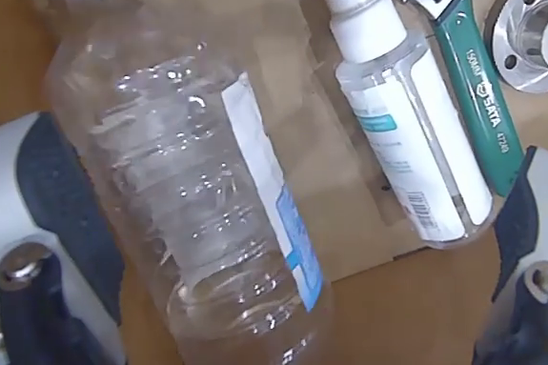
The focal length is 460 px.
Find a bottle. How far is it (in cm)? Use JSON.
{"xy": [387, 73], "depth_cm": 17.2}
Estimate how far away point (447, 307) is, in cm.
20.4
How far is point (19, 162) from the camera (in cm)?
8.9
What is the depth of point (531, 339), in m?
0.072
